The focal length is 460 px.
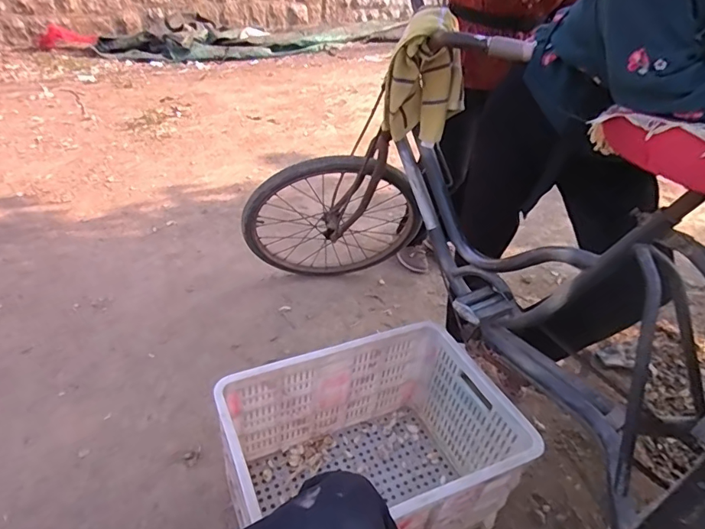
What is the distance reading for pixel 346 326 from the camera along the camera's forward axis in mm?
1478

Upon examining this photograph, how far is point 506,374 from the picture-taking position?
1.24 metres

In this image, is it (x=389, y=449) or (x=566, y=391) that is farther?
(x=389, y=449)

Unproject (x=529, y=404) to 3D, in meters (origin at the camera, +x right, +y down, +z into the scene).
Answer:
(0.459, 0.369, 1.242)

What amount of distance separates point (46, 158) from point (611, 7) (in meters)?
2.47

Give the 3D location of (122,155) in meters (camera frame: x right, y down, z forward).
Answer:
(-1.254, -0.592, 2.379)

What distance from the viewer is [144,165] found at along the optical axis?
236.2 cm

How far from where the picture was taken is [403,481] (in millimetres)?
1035

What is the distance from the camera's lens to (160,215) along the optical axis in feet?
6.43

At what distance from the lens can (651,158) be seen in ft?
2.21

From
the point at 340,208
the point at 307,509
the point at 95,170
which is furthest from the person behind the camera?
the point at 95,170

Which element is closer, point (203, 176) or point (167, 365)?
point (167, 365)

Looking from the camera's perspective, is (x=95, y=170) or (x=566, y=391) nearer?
(x=566, y=391)

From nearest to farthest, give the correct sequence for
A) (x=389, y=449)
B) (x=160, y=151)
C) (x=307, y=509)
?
(x=307, y=509) → (x=389, y=449) → (x=160, y=151)

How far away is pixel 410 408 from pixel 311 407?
0.30 meters

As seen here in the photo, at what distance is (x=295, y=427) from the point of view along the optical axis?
103.7 centimetres

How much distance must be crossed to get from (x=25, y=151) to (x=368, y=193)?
2.06 meters

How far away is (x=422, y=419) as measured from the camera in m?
1.17

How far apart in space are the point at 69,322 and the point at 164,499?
679 mm

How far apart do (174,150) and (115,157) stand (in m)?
0.32

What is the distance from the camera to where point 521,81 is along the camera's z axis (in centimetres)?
93.3

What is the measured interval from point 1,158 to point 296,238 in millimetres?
1737

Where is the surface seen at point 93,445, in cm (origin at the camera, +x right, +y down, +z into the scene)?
(-61.9, 43.2, 101.9)
